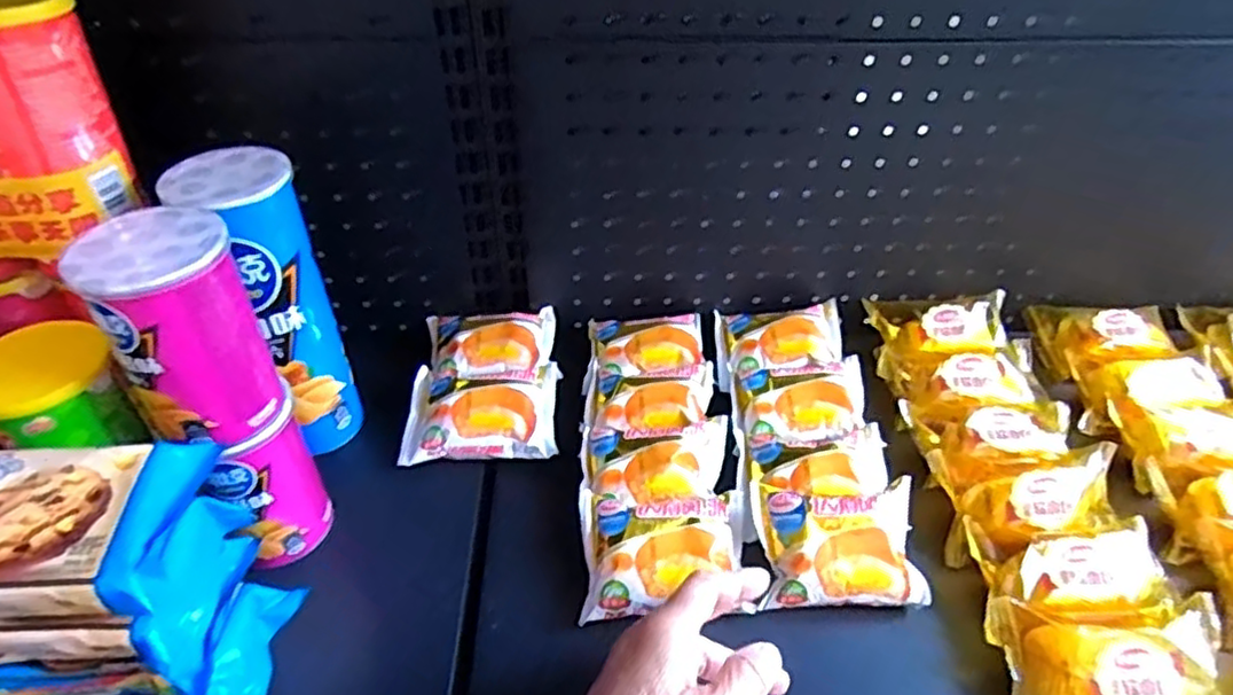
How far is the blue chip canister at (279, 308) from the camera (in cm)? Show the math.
Edge pixels: (192, 156), (358, 432)
True size ≈ 21.7 cm
Size in pixels = √((358 - 192)² + (432 - 156)²) = 322 px
Focal length ≈ 750 px
Distance from the camera = focal length × true size / size in pixels = 750 × 21.7 / 322 = 50.5 cm
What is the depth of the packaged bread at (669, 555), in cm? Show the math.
Edge pixels: (583, 549), (741, 549)
True size ≈ 9.7 cm
Size in pixels = 741 - 583 = 158 px
Distance from the camera = focal length × true size / size in pixels = 750 × 9.7 / 158 = 46.0 cm
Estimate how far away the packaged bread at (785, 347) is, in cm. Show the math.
Edge pixels: (716, 353), (842, 339)
True size ≈ 10.1 cm
Size in pixels = √((842 - 716)² + (353 - 339)²) = 127 px
Distance from the camera = focal length × true size / size in pixels = 750 × 10.1 / 127 = 59.6 cm
